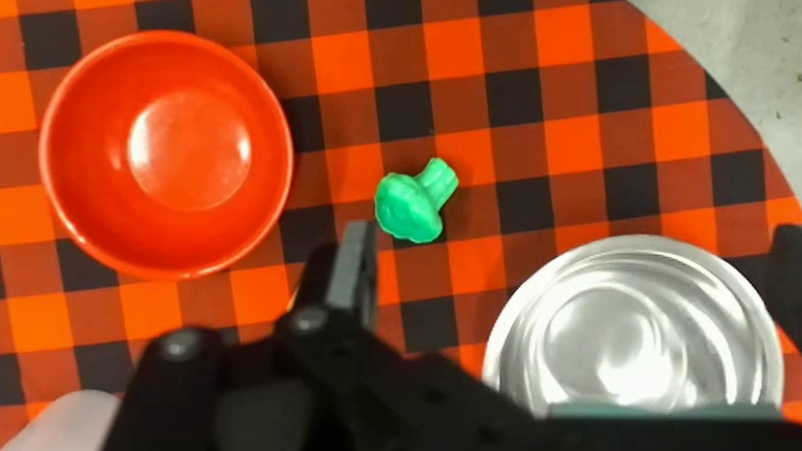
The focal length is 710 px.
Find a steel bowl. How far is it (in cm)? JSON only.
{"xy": [531, 312], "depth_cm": 47.6}
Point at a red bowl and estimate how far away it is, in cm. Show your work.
Position in the image: (90, 151)
Opposite edges: (117, 40), (216, 271)
Size in pixels = sqrt((216 - 117)^2 + (271 - 40)^2) = 251 px
Real size ≈ 16.1 cm
Distance = focal length * real size / size in pixels = 710 * 16.1 / 251 = 45.5 cm
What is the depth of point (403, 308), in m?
0.528
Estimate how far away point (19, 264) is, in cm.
51.3
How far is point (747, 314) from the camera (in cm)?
46.2
